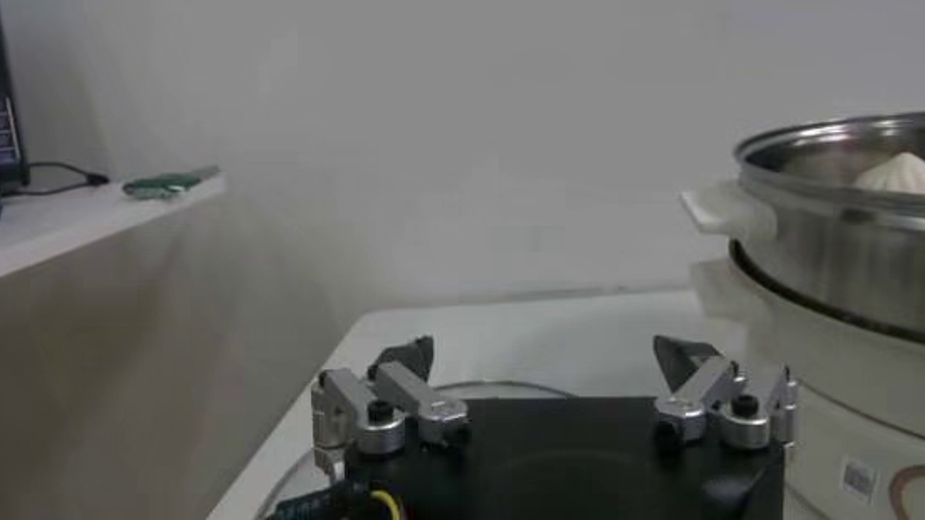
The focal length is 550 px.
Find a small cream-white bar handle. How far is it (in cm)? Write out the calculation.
Location: (730, 213)
Edges: (686, 210), (773, 210)
Span in the image = 773 − 686 = 87 px
True span ≈ 5.2 cm
Distance = focal length × true span ÷ span in the image = 550 × 5.2 ÷ 87 = 32.9 cm
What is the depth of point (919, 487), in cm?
28.2
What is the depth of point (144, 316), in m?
0.771
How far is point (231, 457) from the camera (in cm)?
82.7
